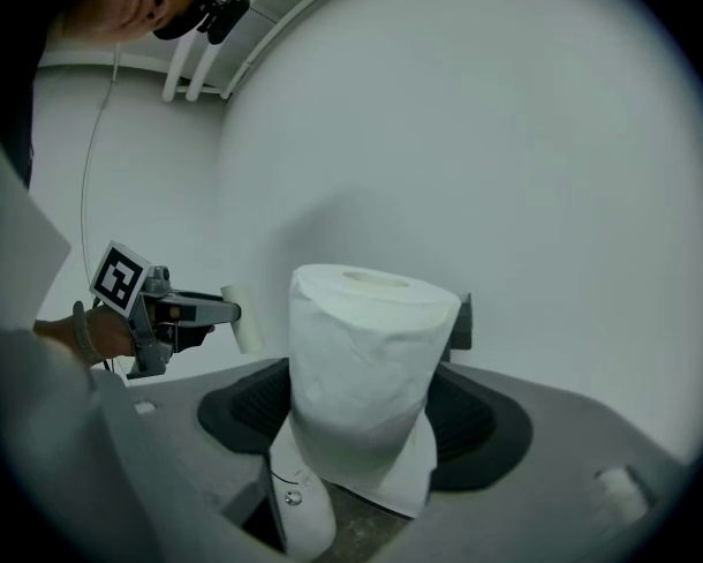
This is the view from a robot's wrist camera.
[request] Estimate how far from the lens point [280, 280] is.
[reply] roughly 20.9 inches
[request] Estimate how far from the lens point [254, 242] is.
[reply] roughly 23.9 inches
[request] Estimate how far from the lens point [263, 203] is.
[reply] roughly 21.5 inches
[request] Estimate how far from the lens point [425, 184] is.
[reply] roughly 10.0 inches
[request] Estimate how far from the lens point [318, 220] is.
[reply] roughly 15.8 inches
